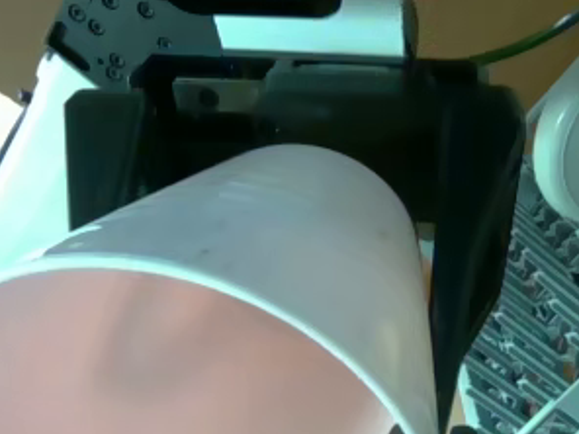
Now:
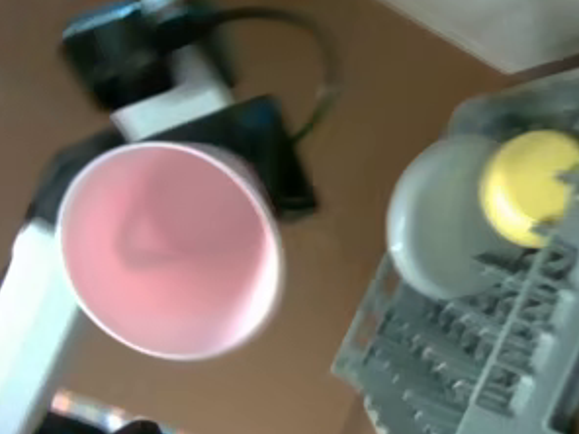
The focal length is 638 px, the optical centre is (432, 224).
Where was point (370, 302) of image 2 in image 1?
hidden
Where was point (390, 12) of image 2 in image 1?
out of view
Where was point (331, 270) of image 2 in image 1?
hidden
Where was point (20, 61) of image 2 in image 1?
out of view
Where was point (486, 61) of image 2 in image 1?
out of view
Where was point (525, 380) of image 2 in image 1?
out of view
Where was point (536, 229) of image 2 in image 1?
out of view
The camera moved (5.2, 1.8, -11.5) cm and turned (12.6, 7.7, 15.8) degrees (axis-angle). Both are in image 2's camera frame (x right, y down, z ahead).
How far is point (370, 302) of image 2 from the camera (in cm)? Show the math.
In image 1: hidden, so can't triangulate
Estimated depth ≈ 97.2 cm
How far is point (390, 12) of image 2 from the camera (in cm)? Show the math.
In image 1: out of view, so can't triangulate
Estimated depth ≈ 101.1 cm
